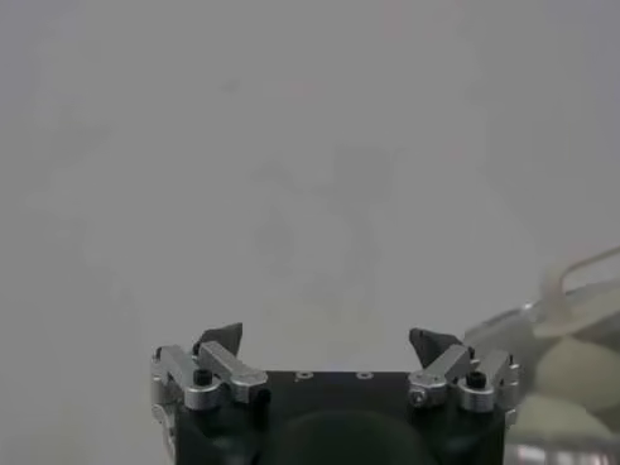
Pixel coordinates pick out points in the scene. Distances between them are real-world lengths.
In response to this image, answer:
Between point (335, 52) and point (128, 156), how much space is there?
332 millimetres

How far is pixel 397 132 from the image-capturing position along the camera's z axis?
23.87 inches

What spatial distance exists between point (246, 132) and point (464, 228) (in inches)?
13.53

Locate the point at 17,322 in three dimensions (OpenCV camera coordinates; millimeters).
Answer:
(-403, 124, 560)

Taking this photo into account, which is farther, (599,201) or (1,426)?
(599,201)

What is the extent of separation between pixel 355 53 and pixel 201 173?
11.24 inches

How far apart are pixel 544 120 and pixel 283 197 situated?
40.6cm

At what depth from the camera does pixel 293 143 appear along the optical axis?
596mm

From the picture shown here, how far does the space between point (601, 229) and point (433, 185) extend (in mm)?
265

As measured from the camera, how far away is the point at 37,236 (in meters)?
0.566

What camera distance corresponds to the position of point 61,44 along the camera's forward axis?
22.79 inches

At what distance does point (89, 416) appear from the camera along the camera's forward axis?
1.853ft

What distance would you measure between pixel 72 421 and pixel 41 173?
0.345 metres

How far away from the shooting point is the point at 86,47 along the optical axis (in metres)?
0.581

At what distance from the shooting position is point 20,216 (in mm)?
565

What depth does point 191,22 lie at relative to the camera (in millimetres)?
593

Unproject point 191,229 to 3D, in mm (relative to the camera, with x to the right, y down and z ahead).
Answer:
(-167, -4, 583)

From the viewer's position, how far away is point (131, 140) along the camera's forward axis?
0.581 m

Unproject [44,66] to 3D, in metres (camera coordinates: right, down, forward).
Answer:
(-0.373, -0.233, 0.575)
